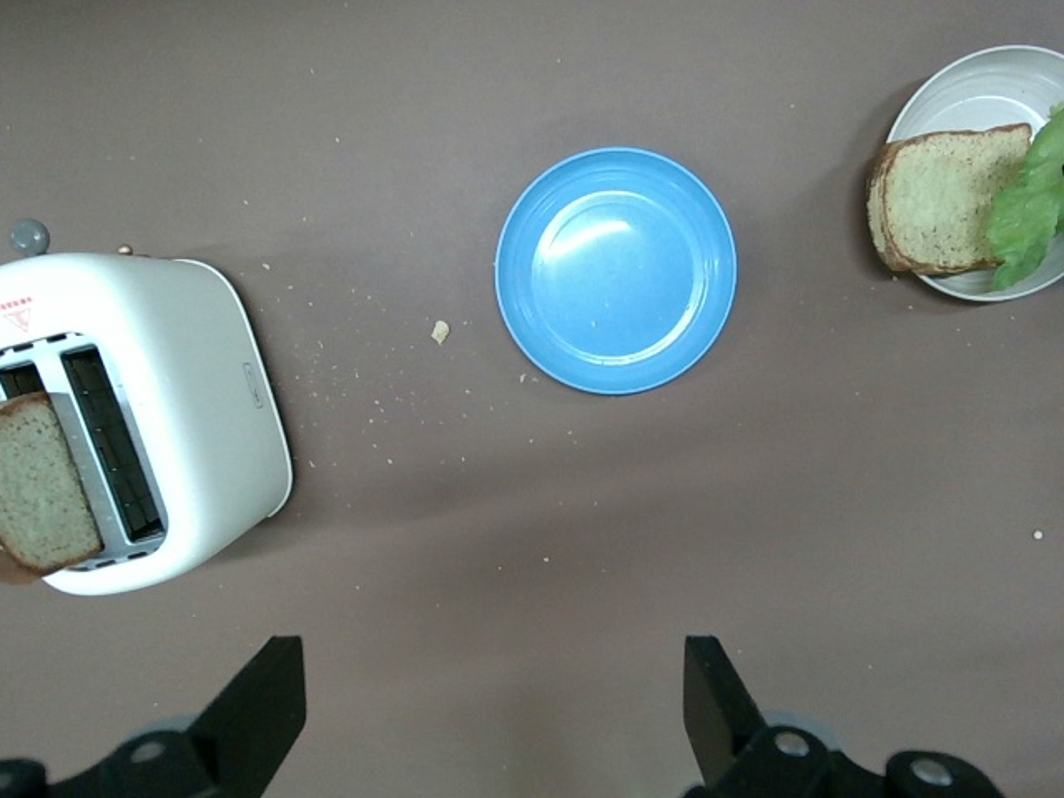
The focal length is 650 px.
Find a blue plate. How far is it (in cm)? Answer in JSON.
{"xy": [615, 258], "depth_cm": 53.8}
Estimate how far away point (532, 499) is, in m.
0.579
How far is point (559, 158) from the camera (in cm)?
53.5
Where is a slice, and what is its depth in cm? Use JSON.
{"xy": [936, 182], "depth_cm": 50.4}
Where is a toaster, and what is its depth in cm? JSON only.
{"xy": [138, 344], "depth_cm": 40.0}
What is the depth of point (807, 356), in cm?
56.2
